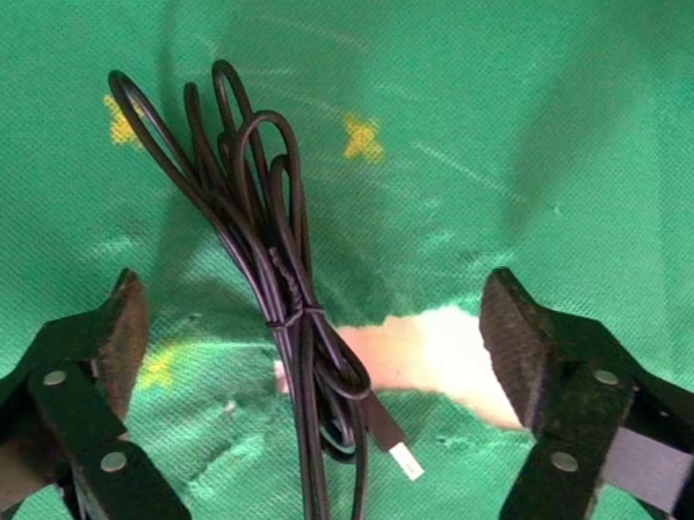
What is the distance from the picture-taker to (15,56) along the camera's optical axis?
15.6cm

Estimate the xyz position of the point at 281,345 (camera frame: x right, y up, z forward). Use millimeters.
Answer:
(-19, -24, 164)

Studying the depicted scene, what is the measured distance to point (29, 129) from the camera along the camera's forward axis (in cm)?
15.7

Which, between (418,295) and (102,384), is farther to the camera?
(418,295)

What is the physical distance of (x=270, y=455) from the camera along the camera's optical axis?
174 millimetres

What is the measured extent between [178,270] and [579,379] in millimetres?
108

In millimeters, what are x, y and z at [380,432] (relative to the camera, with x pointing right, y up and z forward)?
(9, -49, 170)

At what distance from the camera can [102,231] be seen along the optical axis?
16.2 centimetres

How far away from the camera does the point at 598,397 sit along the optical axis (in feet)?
0.344

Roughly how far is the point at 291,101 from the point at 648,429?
121 millimetres

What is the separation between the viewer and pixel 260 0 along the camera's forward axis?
0.563 feet

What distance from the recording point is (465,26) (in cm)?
18.6

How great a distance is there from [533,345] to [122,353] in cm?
8.7

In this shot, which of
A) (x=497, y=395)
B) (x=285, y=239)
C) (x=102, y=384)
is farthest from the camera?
(x=497, y=395)

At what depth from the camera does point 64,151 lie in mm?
159

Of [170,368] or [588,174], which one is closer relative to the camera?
[170,368]

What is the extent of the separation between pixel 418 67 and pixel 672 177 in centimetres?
9.1
